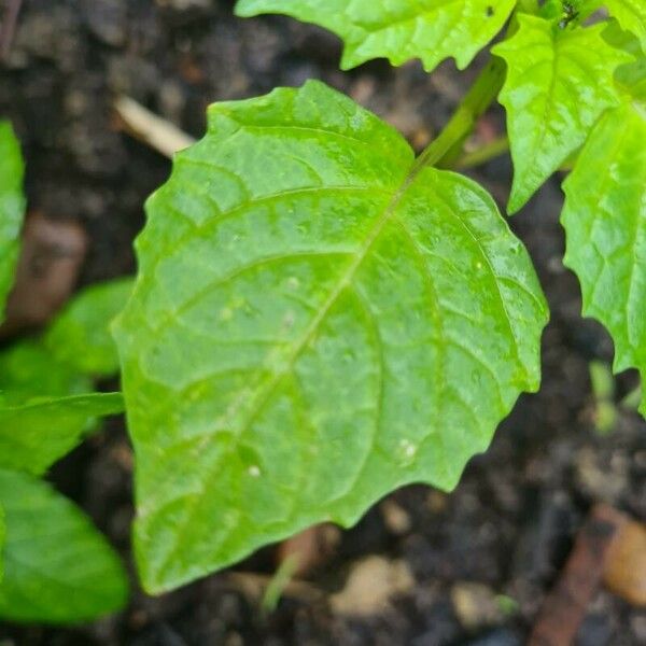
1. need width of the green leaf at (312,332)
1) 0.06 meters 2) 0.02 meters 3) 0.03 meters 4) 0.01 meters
1
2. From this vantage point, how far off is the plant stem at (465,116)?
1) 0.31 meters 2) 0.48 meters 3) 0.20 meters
3
